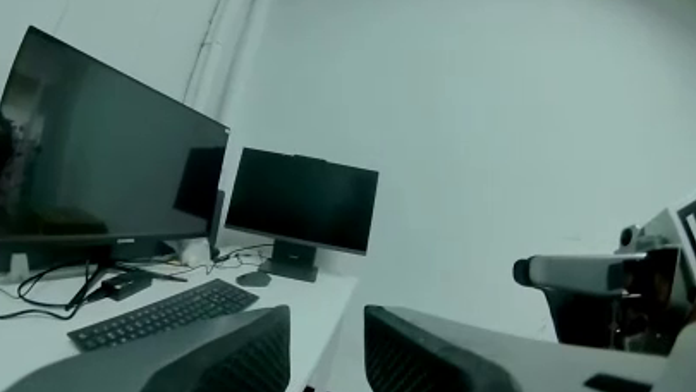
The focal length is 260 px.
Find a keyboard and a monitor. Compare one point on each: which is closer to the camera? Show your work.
Keyboard: pixel (215, 298), depth ≈ 54.4 cm
Monitor: pixel (311, 203), depth ≈ 94.7 cm
Depths: 54.4 < 94.7
Closer: keyboard
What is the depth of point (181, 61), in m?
0.835
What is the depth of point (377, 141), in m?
1.193
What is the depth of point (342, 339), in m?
1.123
